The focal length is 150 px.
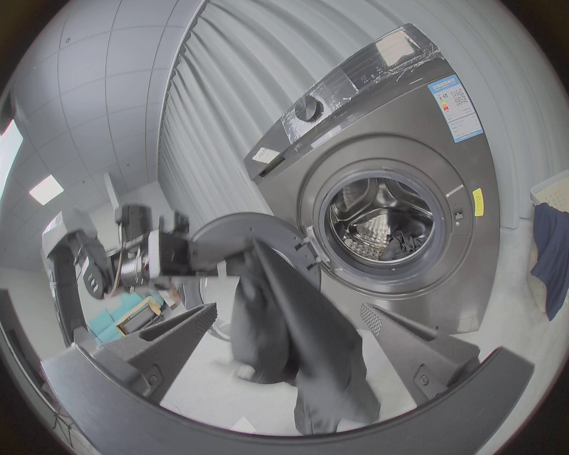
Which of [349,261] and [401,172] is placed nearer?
[401,172]

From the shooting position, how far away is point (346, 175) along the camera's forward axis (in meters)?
0.33

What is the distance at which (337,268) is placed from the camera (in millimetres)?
485

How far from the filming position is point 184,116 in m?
1.40

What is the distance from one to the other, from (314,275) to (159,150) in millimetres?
3804

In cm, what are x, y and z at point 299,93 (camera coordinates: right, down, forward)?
(8.2, -75.4, 70.1)

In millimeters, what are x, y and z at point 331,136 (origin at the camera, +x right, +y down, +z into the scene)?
(99, -194, 295)

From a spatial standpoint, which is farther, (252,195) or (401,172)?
(252,195)

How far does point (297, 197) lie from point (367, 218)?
0.39 metres

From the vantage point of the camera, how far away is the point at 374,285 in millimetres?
420

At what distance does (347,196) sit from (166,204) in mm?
4351

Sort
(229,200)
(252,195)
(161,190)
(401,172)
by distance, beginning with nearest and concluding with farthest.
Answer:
1. (401,172)
2. (252,195)
3. (229,200)
4. (161,190)

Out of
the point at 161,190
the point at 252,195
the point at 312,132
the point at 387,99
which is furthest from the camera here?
the point at 161,190

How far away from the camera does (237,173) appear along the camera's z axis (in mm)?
1290

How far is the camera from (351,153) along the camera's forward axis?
0.30m

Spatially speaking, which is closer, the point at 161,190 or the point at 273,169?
the point at 273,169

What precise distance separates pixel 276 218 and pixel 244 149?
939 millimetres

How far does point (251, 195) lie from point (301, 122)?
1.05 m

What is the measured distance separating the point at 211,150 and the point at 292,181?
4.535 feet

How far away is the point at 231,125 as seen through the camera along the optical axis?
1.08 metres

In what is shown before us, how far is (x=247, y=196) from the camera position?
4.419 feet

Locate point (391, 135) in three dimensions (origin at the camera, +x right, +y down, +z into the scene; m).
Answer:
(0.200, -0.173, 0.228)

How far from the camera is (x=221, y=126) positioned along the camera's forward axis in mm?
1141
